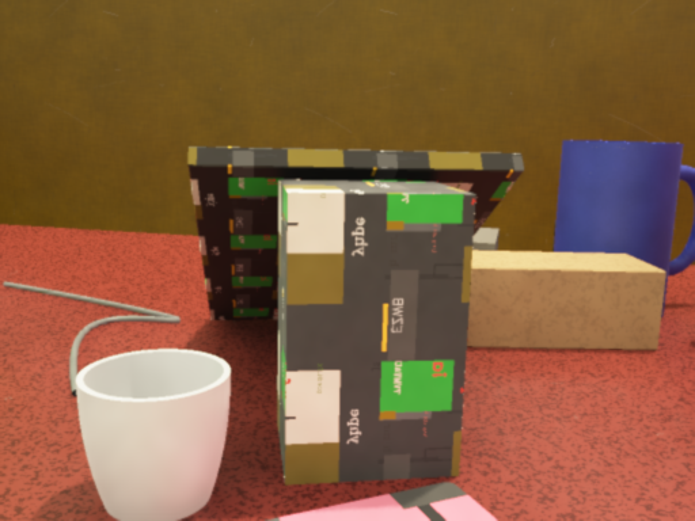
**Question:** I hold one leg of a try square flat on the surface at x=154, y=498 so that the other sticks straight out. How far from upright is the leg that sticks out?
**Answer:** 76 deg

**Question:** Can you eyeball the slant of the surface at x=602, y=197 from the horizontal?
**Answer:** 90 deg

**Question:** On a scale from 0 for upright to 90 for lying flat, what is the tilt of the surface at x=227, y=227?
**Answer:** 57 deg

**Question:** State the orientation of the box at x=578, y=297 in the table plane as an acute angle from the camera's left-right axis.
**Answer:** 1 deg

